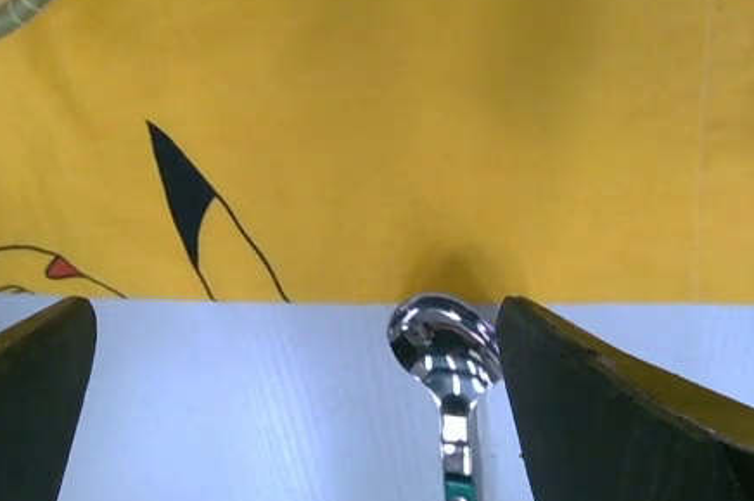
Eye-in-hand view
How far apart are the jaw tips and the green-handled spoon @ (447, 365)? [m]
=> I estimate 0.103 metres.
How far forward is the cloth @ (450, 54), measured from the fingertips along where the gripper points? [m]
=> Approx. 0.084 metres.
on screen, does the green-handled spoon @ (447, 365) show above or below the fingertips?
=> The green-handled spoon @ (447, 365) appears below the fingertips in the shot.
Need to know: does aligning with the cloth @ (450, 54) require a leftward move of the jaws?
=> no
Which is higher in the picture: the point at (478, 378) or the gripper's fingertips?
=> In the picture, the gripper's fingertips appear higher than the point at (478, 378).
